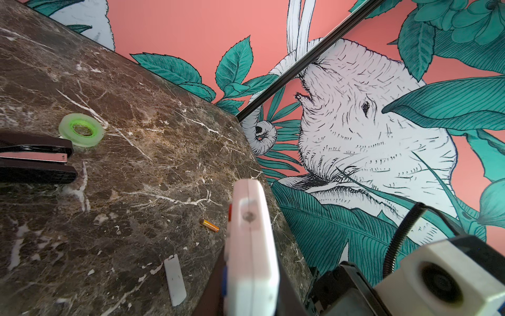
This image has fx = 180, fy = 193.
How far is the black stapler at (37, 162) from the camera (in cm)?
19.9
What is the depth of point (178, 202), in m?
0.35
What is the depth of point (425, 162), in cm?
58.3
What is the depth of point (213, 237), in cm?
37.9
